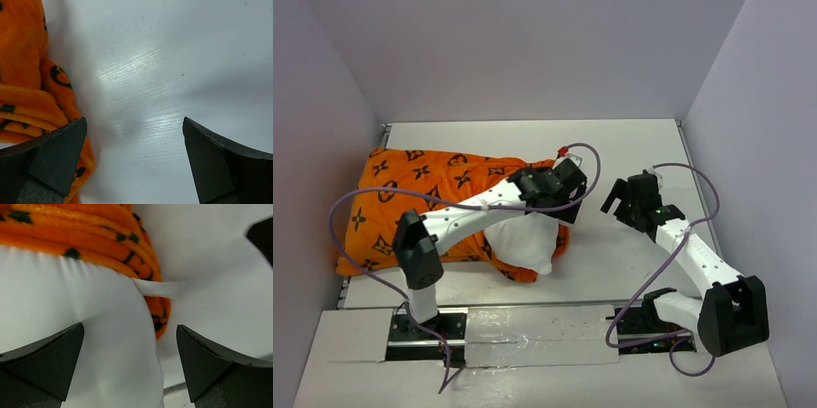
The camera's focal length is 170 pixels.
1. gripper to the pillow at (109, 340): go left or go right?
left
